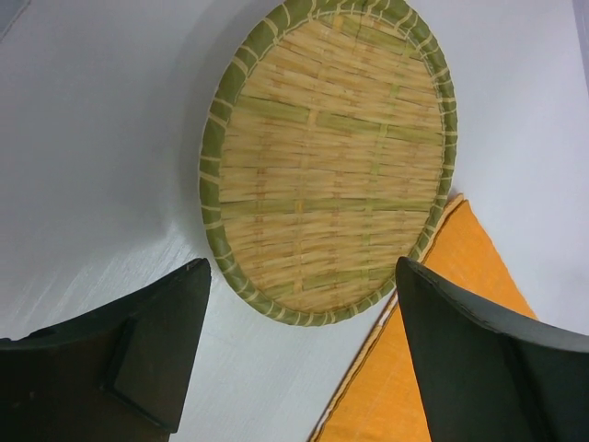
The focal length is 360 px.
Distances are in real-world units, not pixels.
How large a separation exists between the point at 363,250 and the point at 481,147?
15.4 centimetres

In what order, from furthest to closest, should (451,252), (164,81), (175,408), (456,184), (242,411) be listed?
(451,252) > (456,184) > (242,411) > (164,81) > (175,408)

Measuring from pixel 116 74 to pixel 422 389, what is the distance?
0.156 metres

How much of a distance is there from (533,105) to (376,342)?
0.264 meters

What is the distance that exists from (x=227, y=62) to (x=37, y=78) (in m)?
0.072

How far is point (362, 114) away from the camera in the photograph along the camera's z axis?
20.2 centimetres

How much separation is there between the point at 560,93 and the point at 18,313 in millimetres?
464

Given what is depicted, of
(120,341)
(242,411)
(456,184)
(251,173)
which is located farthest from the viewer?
(456,184)

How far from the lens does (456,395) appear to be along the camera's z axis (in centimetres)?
9.0

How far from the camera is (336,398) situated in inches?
10.65

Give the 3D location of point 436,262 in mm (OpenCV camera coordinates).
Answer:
(116, 35, 303)

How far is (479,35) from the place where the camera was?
0.259m

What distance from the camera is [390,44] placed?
0.194 meters

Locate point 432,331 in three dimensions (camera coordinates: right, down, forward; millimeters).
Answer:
(39, 33, 106)

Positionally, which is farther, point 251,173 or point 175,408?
point 251,173

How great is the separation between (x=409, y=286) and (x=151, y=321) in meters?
0.086

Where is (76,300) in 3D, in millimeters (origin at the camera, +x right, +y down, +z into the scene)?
(-92, 33, 147)

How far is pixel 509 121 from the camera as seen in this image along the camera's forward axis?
0.315 meters

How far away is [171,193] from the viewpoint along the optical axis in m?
0.159

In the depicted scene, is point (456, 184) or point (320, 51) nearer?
point (320, 51)

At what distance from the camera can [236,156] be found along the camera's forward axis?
0.521 feet

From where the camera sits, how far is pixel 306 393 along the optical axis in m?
0.250
